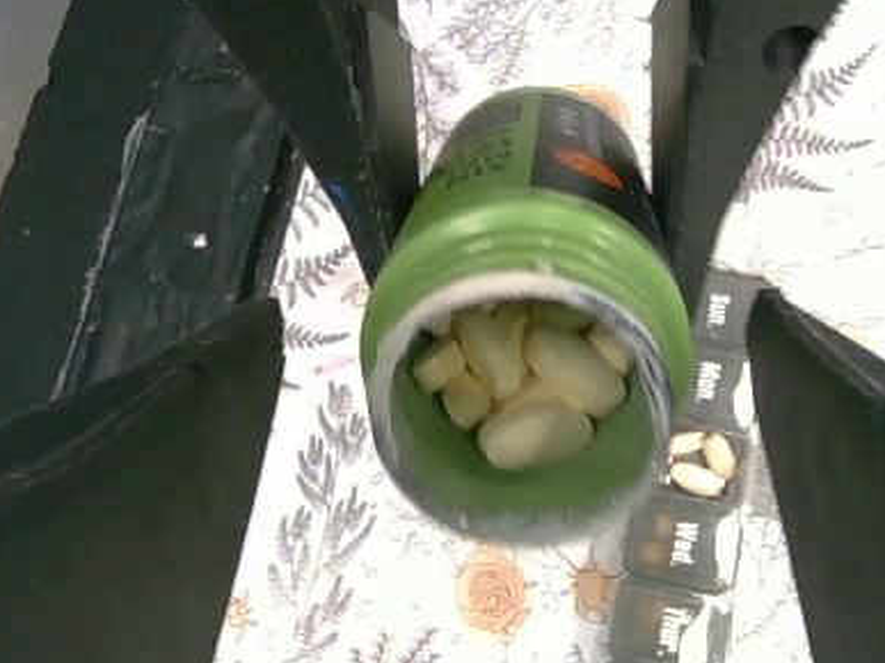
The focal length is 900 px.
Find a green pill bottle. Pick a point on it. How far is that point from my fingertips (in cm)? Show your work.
Where the fingertips would meet: pixel (516, 320), depth ≈ 14.9 cm
Green pill bottle: pixel (531, 211), depth ≈ 12.4 cm
Forward = object depth − fingertip depth = 12.4 − 14.9 = -2.5 cm
Right of the fingertips ≈ 0.2 cm
Down from the fingertips ≈ -1.8 cm
Distance = √(forward² + right² + down²) = √((-2.5)² + 0.2² + (-1.8)²) = 3.1 cm
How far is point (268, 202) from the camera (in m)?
0.385
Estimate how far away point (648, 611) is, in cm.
31.0
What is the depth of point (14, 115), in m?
0.404
